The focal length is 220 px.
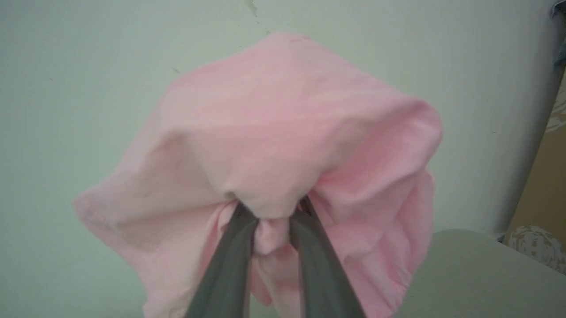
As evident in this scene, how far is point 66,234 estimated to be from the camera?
40.2 centimetres

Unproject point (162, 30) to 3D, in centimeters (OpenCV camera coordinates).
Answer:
(-19.7, -20.9, 36.2)

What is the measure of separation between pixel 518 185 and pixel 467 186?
0.297 m

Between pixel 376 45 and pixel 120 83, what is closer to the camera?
pixel 120 83

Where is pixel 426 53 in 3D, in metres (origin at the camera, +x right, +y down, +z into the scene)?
(0.343, -0.235, 0.493)

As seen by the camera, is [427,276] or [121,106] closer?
[121,106]

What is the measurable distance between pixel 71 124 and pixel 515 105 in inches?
43.82

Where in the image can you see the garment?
(283, 132)

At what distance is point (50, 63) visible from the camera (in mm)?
328

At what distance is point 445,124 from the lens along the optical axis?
21.98 inches

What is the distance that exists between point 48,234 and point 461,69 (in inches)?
38.73

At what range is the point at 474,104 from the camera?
0.573m

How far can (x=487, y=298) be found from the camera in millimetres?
390

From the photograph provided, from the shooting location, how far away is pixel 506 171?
69.6 centimetres

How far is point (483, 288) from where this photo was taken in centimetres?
41.6

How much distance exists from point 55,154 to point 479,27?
958mm

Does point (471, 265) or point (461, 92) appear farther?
point (461, 92)

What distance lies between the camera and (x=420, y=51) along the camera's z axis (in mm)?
487
